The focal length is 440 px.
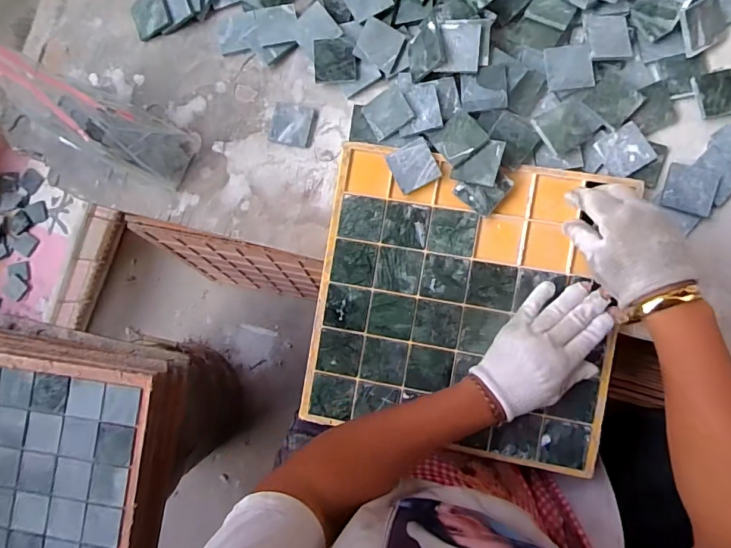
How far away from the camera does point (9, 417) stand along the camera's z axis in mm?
549

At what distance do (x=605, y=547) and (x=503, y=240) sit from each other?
0.35m

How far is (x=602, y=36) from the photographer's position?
1.569 feet

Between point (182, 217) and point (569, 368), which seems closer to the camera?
point (569, 368)

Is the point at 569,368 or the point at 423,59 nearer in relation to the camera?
the point at 569,368

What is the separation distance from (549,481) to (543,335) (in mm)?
239

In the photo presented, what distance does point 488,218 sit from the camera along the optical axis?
49.1cm

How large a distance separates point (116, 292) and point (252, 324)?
31.7 cm

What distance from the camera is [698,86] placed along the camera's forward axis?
1.566 feet

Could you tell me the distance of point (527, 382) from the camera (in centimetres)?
41.9

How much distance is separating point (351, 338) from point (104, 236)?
72.8 cm

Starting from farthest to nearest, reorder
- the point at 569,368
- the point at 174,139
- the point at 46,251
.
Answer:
1. the point at 46,251
2. the point at 174,139
3. the point at 569,368

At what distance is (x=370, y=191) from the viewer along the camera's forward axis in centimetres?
51.0

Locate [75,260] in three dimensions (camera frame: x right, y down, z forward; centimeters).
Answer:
(-58.6, -2.7, 88.5)

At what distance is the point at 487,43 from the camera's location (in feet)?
1.61

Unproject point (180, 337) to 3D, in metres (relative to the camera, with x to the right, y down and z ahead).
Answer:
(-0.421, 0.144, 0.999)

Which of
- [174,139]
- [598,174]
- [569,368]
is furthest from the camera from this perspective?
[174,139]

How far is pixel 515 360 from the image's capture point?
43.1 centimetres

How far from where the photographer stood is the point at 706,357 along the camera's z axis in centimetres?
33.5

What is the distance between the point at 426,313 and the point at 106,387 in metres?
0.42

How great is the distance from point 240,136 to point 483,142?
0.960ft

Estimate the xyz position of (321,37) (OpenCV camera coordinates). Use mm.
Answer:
(-53, -284, 526)

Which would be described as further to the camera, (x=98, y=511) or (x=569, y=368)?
(x=98, y=511)
